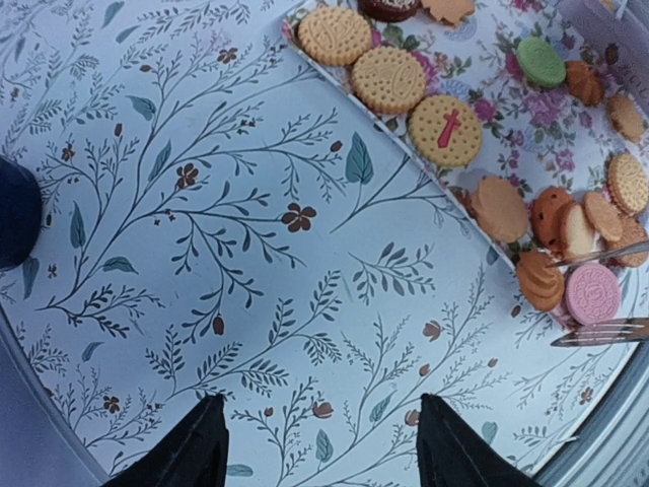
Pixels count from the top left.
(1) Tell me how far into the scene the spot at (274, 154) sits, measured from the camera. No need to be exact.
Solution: 20 centimeters.
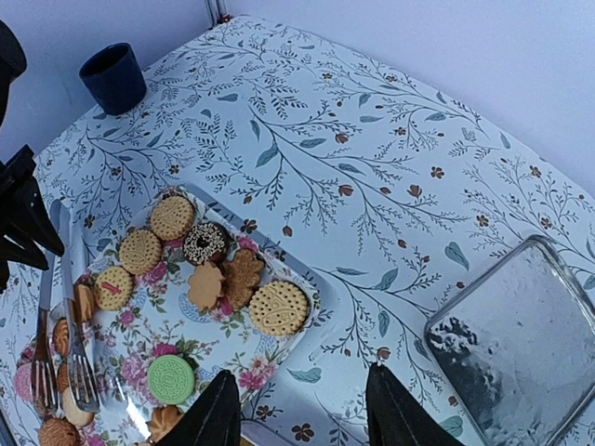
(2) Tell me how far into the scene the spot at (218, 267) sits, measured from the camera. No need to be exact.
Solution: 28 centimeters.
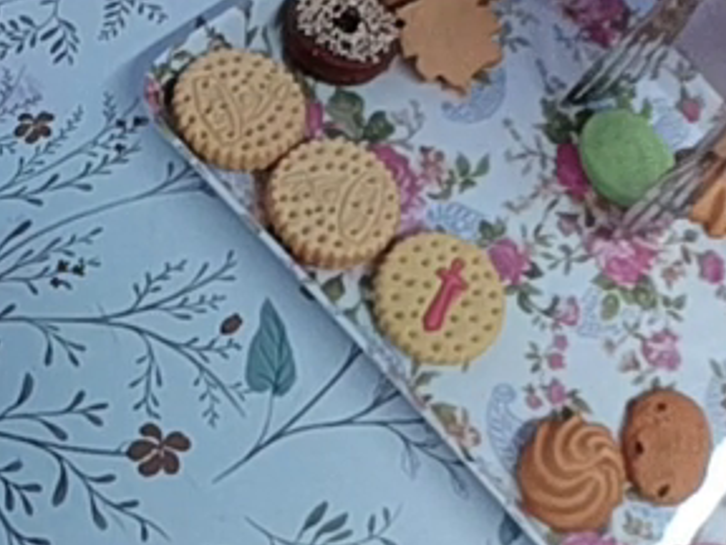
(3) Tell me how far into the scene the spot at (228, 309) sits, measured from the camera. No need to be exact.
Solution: 29 centimeters.
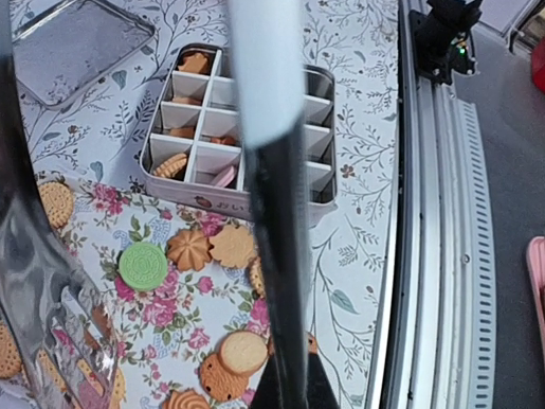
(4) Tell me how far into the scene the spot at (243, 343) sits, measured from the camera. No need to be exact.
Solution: 29 centimeters.
